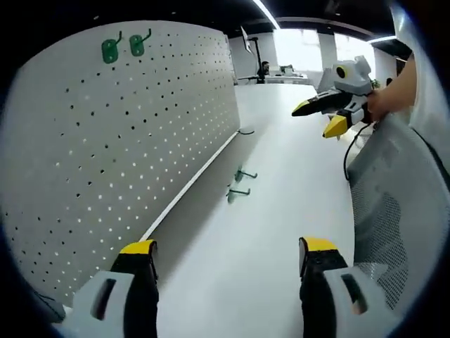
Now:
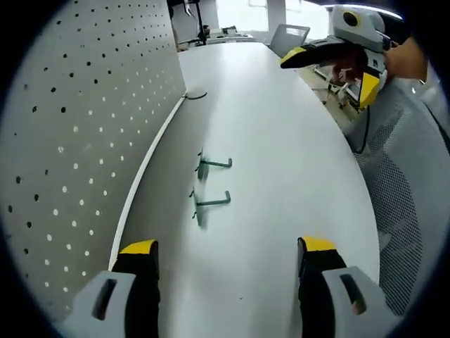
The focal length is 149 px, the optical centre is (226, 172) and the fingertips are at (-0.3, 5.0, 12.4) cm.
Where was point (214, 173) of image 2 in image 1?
[245, 179]
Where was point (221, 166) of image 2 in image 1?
[250, 176]
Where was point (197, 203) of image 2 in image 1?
[230, 190]
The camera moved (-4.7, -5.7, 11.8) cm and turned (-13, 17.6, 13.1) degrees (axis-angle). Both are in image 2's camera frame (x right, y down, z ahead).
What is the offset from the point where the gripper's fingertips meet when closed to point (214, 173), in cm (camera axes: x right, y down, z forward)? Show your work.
Match in image 1: (245, 179)
Lens distortion: small
With the camera's turn undone = (245, 179) rotated by (13, -17.6, -13.1) degrees = (196, 146)
Parallax in y = 146 - 173 = -27 px
Pixels from centre = 146 - 172 = -26 px
Depth = (focal length * move down - pixels from centre * move ahead) / parallax = (149 * (-5.7) - (-26) * 11.8) / (-27) = (-849.3 - (-306.8)) / (-27) = -542.5 / (-27) = 20.1 cm
Right of the camera = (x - centre x) * depth / focal length = (214 - 226) * 20.1 / 149 = -1.6 cm
Down from the camera = (y - centre y) * depth / focal length = (173 - 172) * 20.1 / 149 = 0.1 cm
From the fingertips = (right, down, depth) - fingertips = (-1.6, 0.1, 20.1) - (-0.3, 5.0, 12.4) = (-1.3, -4.9, 7.7) cm
Between the fingers? no
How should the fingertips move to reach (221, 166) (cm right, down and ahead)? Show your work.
Match in image 1: (250, 176)
Lens distortion: small
With the camera's turn undone = (250, 176) rotated by (13, -17.6, -13.1) degrees = (200, 141)
Parallax in y = 141 - 166 = -25 px
Pixels from centre = 141 - 172 = -31 px
Depth = (focal length * move down - pixels from centre * move ahead) / parallax = (149 * (-5.7) - (-31) * 11.8) / (-25) = (-849.3 - (-365.8)) / (-25) = -483.5 / (-25) = 19.3 cm
Right of the camera = (x - centre x) * depth / focal length = (221 - 226) * 19.3 / 149 = -0.6 cm
Down from the camera = (y - centre y) * depth / focal length = (166 - 172) * 19.3 / 149 = -0.8 cm
From the fingertips = (right, down, depth) - fingertips = (-0.6, -0.8, 19.3) - (-0.3, 5.0, 12.4) = (-0.3, -5.8, 6.9) cm
Between the fingers? no
